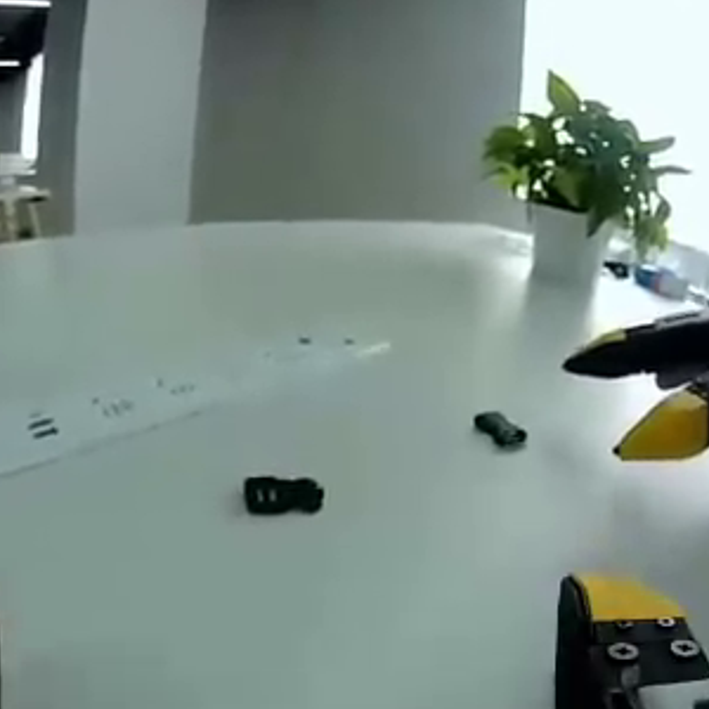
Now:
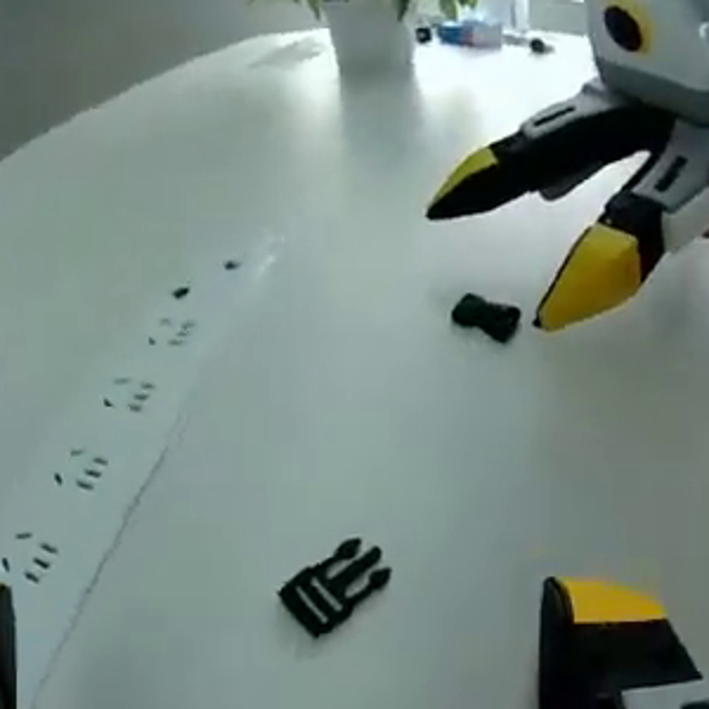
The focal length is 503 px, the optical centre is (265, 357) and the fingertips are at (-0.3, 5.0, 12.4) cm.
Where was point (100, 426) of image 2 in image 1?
[143, 390]
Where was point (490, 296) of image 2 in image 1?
[513, 420]
